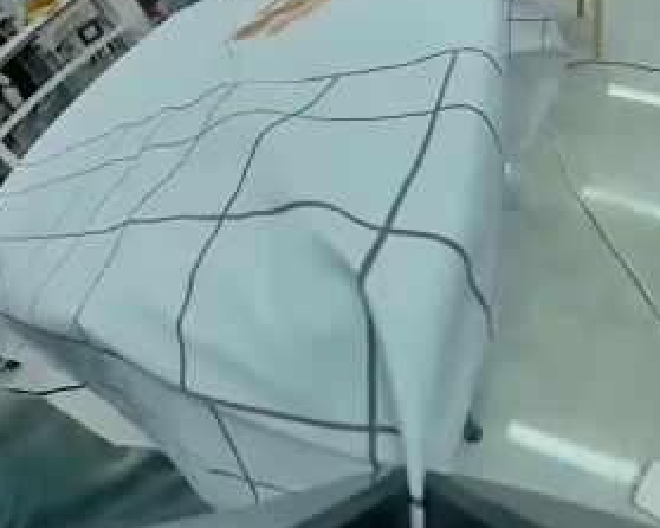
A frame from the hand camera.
Quick one: depth of point 554,228?
Answer:
30.4 inches.
How far is point 554,228 to point 554,264?
Answer:
4.3 inches.
How far away does point 554,264 sit from the point where this was shot?
Answer:
28.5 inches.
Would you say point 512,453 sits under 9.2 inches away from the camera?
Answer:
No.
Point 580,48 and point 632,181: which of them is farther from the lens?
Answer:
Point 580,48.
Taking 20 inches as the threshold, is point 564,15 beyond it from the camera?
Answer:
Yes.
